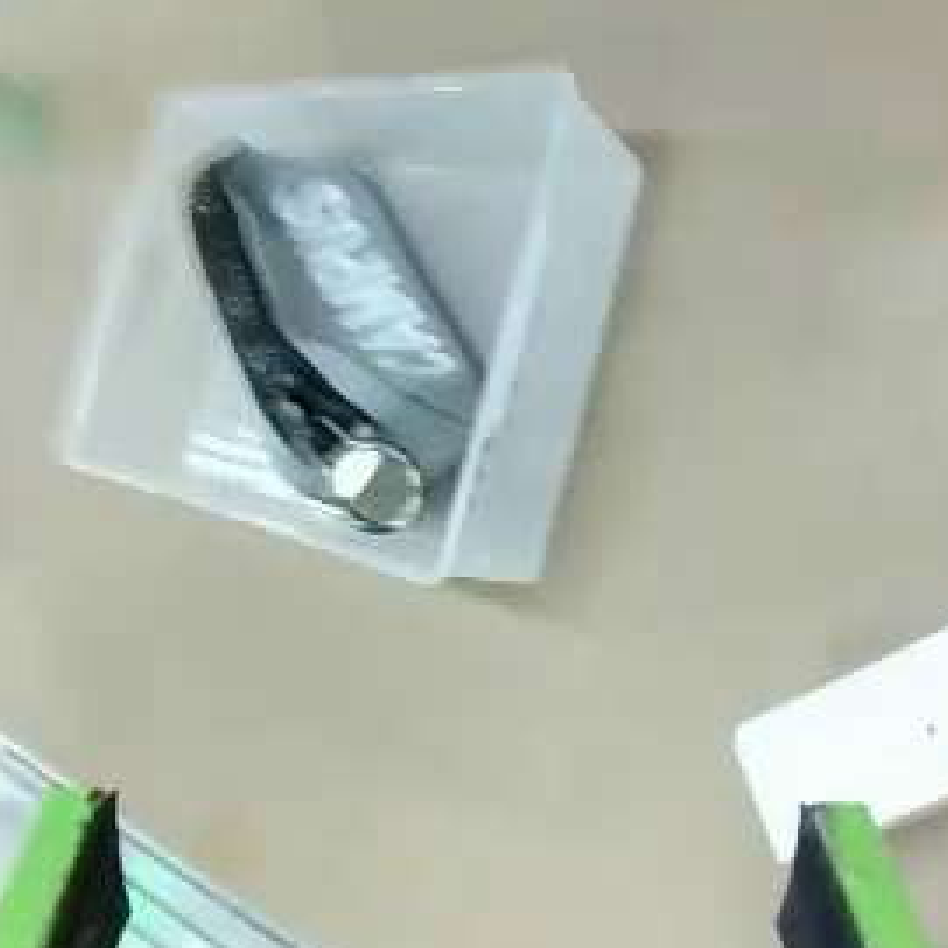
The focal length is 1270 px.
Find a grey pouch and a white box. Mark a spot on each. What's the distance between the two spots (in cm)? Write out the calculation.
Grey pouch: at (320, 218), depth: about 65.4 cm
White box: at (484, 208), depth: about 60.3 cm
Offset across the image: about 8.2 cm
Depth offset = 65.4 - 60.3 = 5.1 cm
Straight-line distance = sqrt(offset across the image^2 + depth offset^2) = sqrt(8.2^2 + 5.1^2) = 9.7 cm
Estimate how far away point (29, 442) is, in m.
0.835
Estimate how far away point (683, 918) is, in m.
0.452
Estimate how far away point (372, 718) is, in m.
0.581
